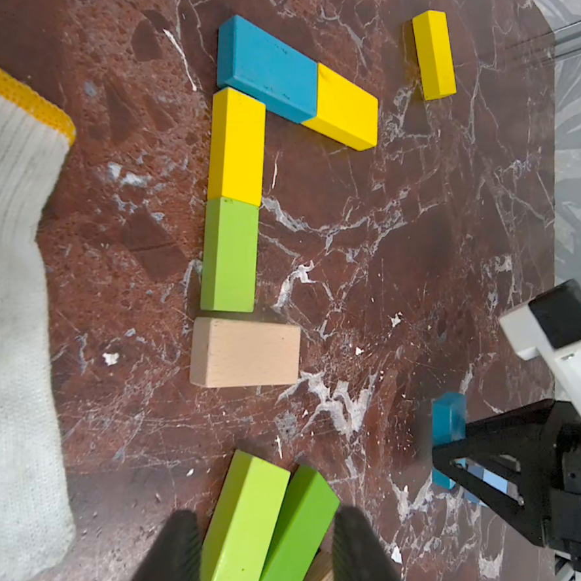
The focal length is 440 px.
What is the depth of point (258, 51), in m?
0.220
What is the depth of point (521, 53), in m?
0.533
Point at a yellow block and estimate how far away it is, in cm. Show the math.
Location: (237, 154)
Endpoints: (234, 199), (240, 92)
Size in pixels = sqrt((240 - 234)**2 + (199 - 92)**2) = 107 px
True size ~ 5.0 cm
Depth = focal length * true size / size in pixels = 440 * 5.0 / 107 = 20.6 cm
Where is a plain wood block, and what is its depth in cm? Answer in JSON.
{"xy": [241, 352], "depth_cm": 20.9}
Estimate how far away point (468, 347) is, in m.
0.414
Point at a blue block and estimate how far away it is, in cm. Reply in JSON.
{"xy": [263, 66], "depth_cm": 22.2}
